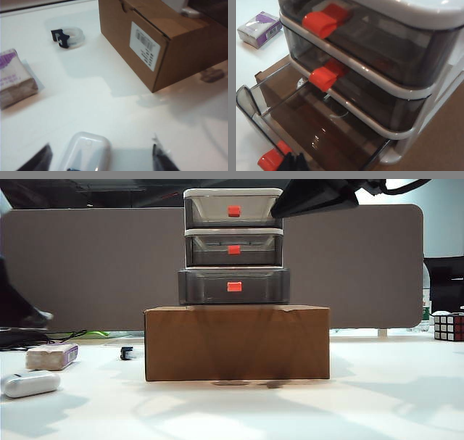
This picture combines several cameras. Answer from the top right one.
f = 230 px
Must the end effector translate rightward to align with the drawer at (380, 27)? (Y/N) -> Y
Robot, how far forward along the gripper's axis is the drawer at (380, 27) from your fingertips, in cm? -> ~5.0 centimetres
